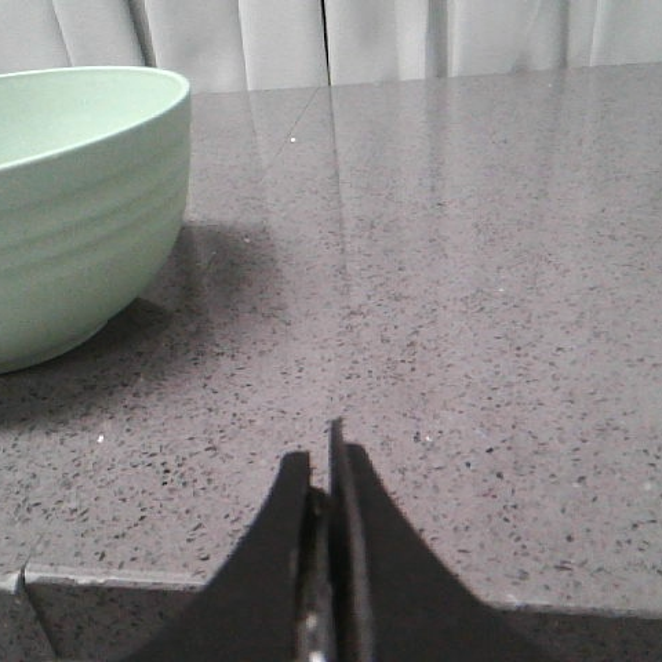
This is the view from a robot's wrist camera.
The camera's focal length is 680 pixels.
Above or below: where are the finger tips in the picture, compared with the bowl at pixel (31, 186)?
Below.
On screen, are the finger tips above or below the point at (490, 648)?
Above.
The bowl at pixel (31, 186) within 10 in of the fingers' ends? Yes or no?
Yes.
